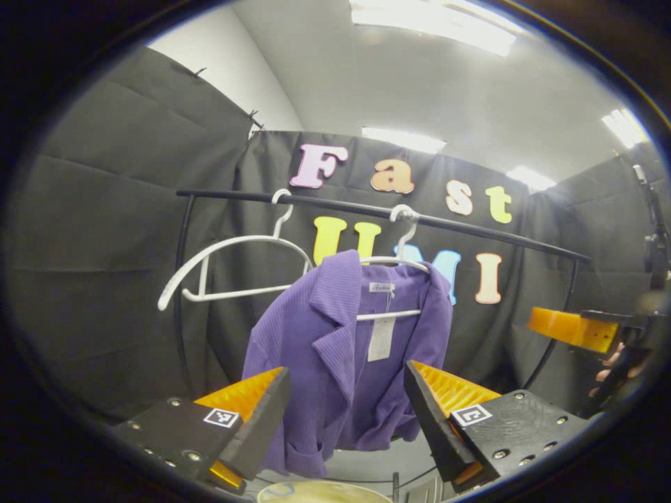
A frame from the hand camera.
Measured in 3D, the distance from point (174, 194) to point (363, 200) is 3.3 feet.
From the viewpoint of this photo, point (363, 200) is 4.0 feet away.
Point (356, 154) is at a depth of 4.3 feet.
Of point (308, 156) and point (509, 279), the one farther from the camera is point (308, 156).
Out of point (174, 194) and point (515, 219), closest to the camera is point (174, 194).
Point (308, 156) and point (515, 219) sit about 4.7 feet from each other.
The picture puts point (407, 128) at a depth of 9.6 feet.
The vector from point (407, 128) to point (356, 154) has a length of 7.9 feet.
